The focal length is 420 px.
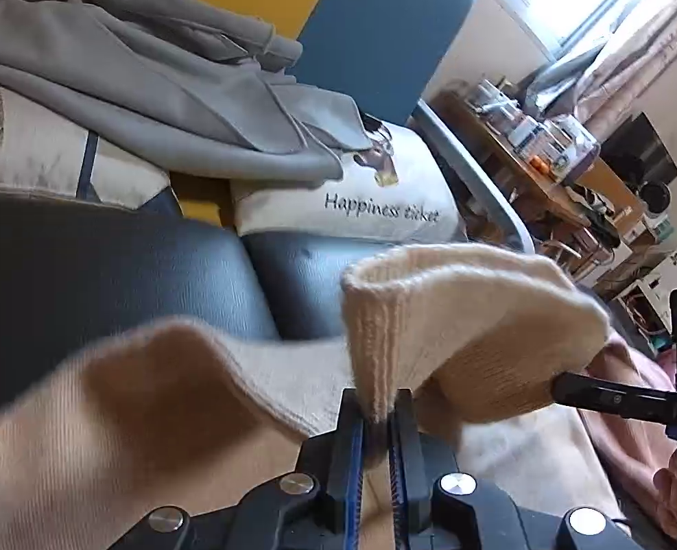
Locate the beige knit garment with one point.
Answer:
(474, 331)

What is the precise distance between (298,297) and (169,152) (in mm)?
287

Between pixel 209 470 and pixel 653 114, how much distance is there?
273.5 cm

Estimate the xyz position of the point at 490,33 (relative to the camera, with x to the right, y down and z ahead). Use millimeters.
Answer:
(488, -813, 1177)

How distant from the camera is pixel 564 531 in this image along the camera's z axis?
5.9cm

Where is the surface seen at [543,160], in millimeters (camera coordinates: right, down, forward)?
(706, -407, 1311)

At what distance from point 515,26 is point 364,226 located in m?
1.082

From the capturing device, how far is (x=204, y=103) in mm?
479

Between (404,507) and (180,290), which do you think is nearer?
(404,507)

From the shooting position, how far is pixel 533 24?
1.221m

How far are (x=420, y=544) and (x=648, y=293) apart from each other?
3.105m

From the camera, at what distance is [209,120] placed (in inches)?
18.94

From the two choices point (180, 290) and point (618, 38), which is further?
point (618, 38)

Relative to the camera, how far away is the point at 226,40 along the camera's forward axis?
20.85 inches

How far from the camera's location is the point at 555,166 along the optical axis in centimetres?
138.2

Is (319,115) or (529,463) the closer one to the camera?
(529,463)

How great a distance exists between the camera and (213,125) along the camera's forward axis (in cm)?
48.4

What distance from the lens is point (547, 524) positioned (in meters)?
0.065
